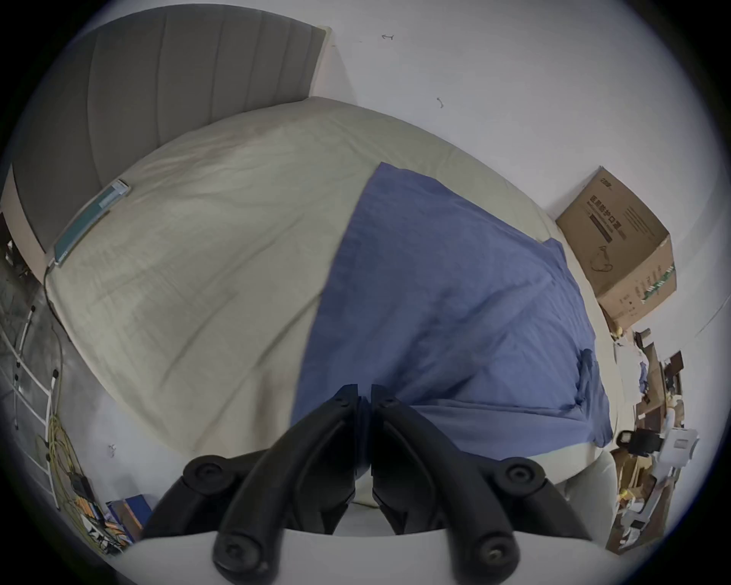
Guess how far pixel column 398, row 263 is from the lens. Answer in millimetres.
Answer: 234 mm
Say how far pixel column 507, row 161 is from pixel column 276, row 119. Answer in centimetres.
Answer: 102.6 cm
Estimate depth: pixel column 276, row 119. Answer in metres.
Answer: 0.406 m
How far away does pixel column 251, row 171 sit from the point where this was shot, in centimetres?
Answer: 25.0 cm
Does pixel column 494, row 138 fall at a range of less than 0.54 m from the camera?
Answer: no
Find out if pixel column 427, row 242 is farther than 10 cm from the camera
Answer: yes
